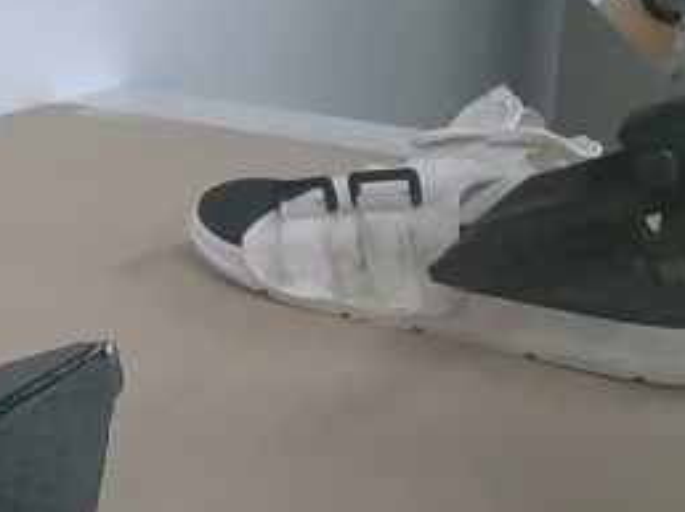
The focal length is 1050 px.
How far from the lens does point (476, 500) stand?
12.27 inches

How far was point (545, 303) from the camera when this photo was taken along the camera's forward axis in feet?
1.31

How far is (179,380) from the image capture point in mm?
394

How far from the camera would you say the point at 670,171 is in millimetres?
351

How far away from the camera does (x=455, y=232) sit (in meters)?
0.42

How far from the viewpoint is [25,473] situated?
0.08 m

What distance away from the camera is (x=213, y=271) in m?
0.51

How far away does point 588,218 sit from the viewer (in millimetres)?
372

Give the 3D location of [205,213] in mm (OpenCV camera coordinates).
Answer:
(-63, -19, 496)

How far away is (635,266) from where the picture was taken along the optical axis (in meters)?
0.38

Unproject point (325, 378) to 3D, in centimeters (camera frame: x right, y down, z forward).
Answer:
(-0.6, 4.6, 39.3)
